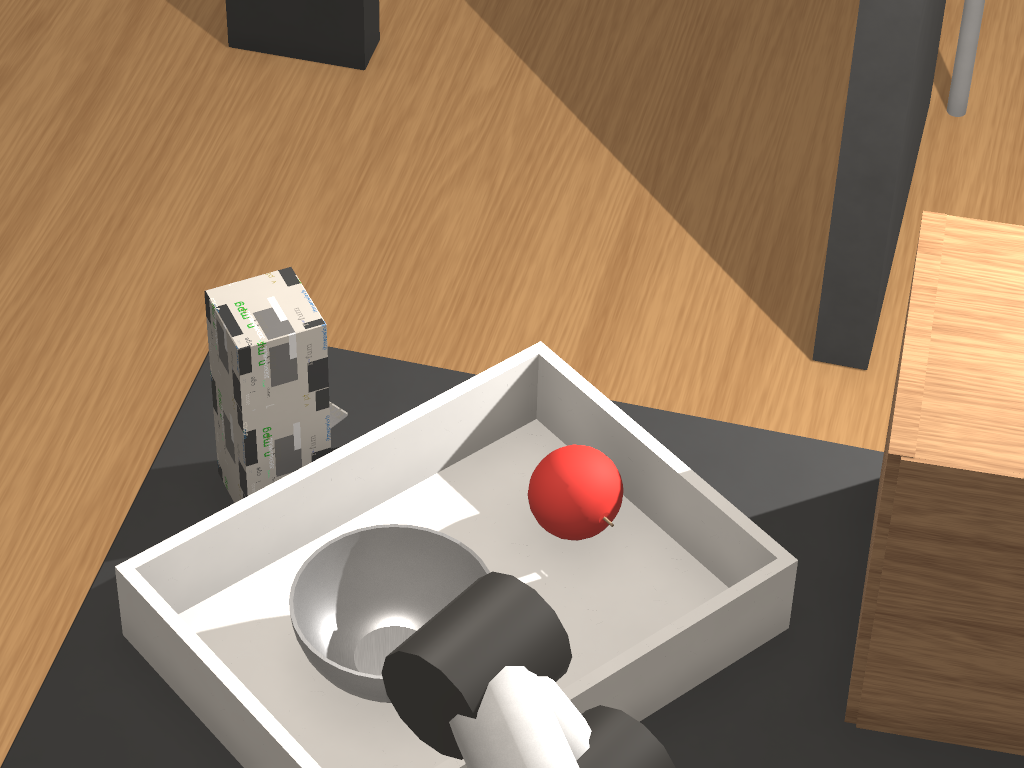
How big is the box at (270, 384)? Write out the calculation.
Actual size ≈ 16.2 cm
Edge pixels: (262, 275), (278, 479)
Size in pixels = √((278 - 262)² + (479 - 275)²) = 205 px
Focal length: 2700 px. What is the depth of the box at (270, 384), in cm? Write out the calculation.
Depth = focal length · actual size / size in pixels = 2700 · 16.2 / 205 = 213.4 cm
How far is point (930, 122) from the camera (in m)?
3.879
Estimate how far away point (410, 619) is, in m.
2.026
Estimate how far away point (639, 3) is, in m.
4.077
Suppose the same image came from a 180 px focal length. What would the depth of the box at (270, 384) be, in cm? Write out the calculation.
Depth = focal length · actual size / size in pixels = 180 · 16.2 / 205 = 14.2 cm
